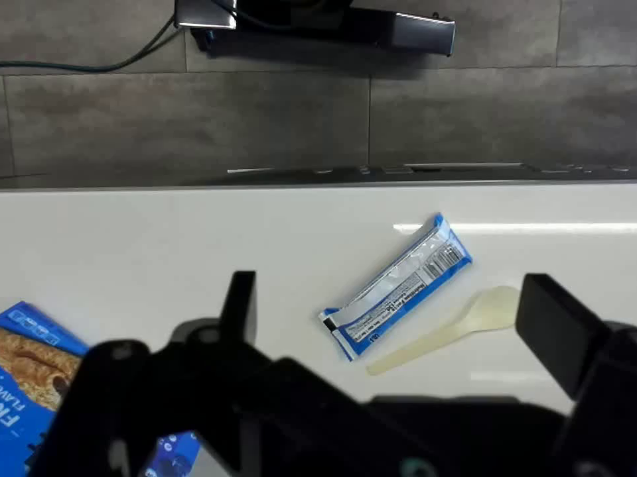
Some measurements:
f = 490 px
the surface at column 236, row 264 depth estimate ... 42 cm.
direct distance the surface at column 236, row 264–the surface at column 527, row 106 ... 112 cm.
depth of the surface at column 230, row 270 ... 42 cm.
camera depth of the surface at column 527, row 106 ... 129 cm.
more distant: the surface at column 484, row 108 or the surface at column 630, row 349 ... The surface at column 484, row 108.
